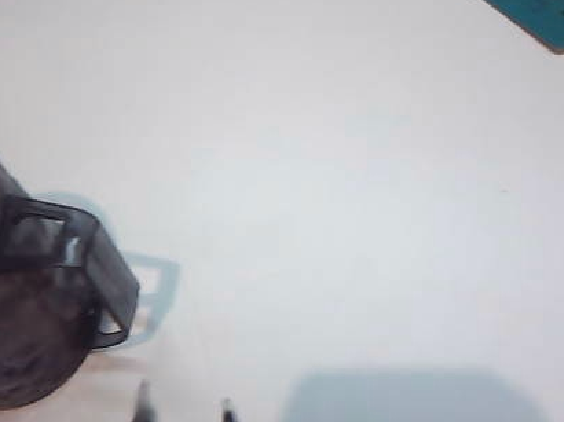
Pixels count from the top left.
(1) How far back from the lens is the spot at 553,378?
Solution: 22.1 centimeters
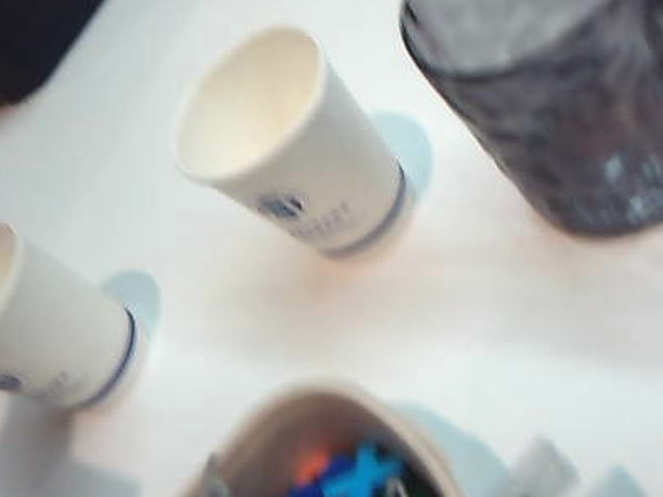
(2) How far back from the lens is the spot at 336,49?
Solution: 42.1 centimeters
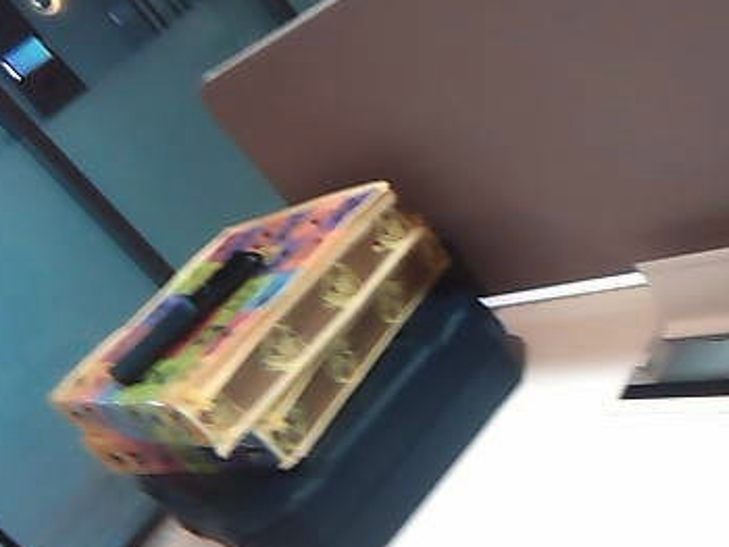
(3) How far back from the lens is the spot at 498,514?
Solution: 68.9 centimeters
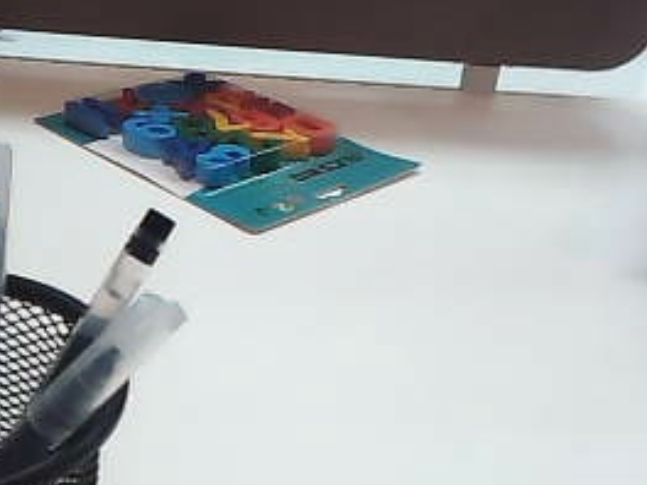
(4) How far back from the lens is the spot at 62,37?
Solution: 71.1 centimeters
